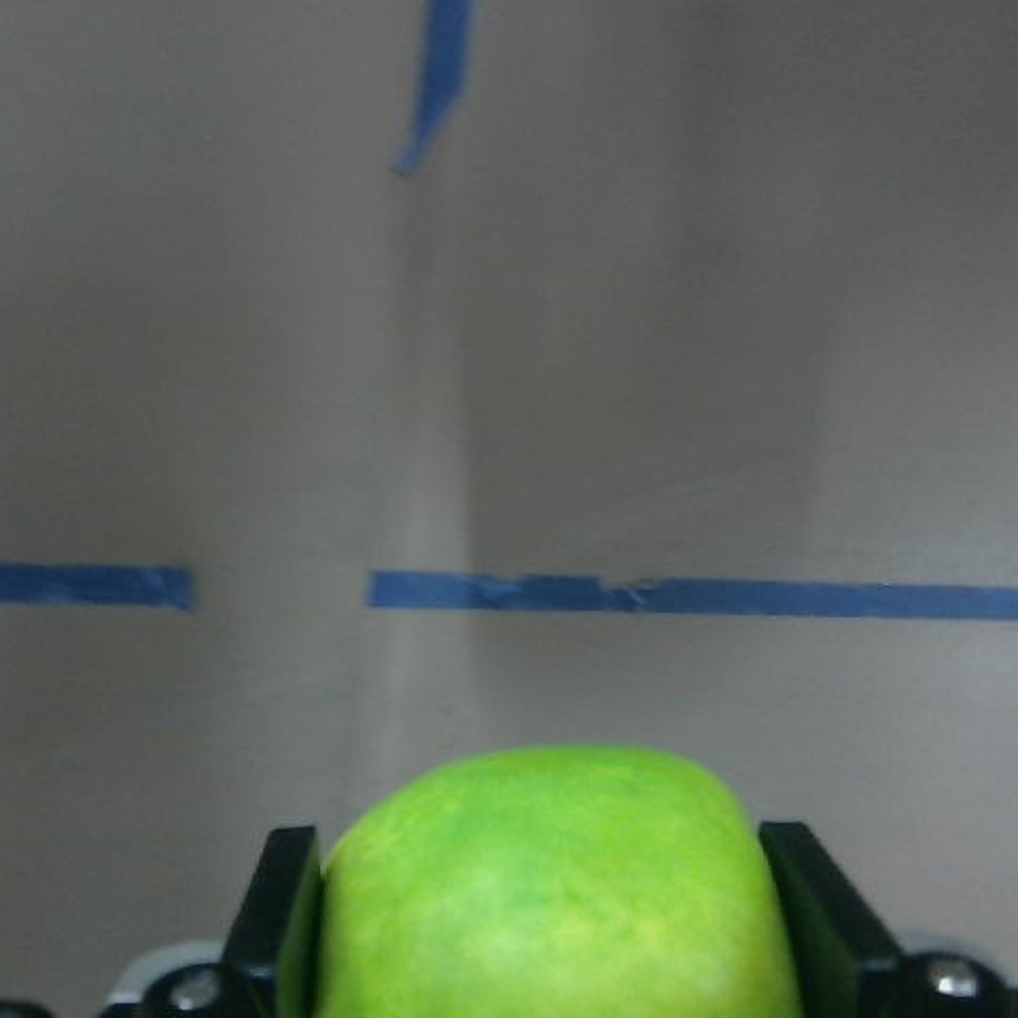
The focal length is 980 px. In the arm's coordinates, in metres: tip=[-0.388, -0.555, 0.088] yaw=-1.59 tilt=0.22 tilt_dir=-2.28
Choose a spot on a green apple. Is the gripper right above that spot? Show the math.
Green apple: at (546, 881)
Where the gripper would land: (535, 865)
Offset right in the picture: about -0.002 m
Offset up in the picture: about 0.011 m
Picture right, in the arm's axes = (cos(yaw), sin(yaw)) = (cos(-1.59), sin(-1.59)) = (-0.019, -1.000)
Picture up, in the arm's axes = (-sin(yaw), cos(yaw)) = (1.000, -0.019)
Move = offset right * picture right + offset up * picture up = -0.002 * (-0.019, -1.000) + 0.011 * (1.000, -0.019) = (0.011, 0.002) m
Goal = tip + move = (-0.388, -0.555) + (0.011, 0.002) = (-0.377, -0.553) m
Distance to move = sqrt(0.011^2 + 0.002^2) = 0.011 m
Lined up (within 0.02 m)? 0.011 < 0.02, so yes
